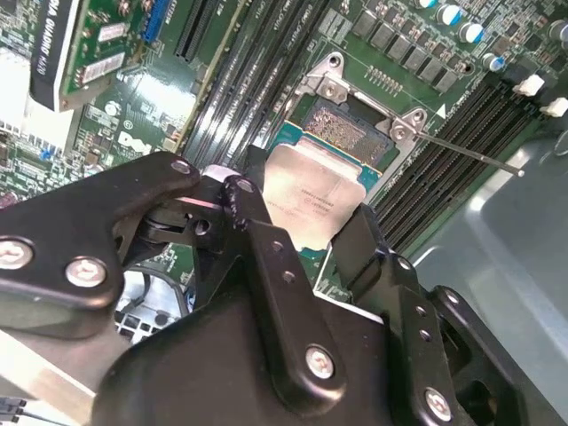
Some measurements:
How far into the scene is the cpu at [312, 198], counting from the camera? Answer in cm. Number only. 14.2
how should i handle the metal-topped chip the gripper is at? hold it gently by its edges and don't touch the contacts underneath.
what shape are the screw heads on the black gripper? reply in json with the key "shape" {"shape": "round"}
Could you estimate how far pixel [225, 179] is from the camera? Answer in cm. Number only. 11.4
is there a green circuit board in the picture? yes, there is
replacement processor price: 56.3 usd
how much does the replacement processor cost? the replacement processor costs 56.3 usd.
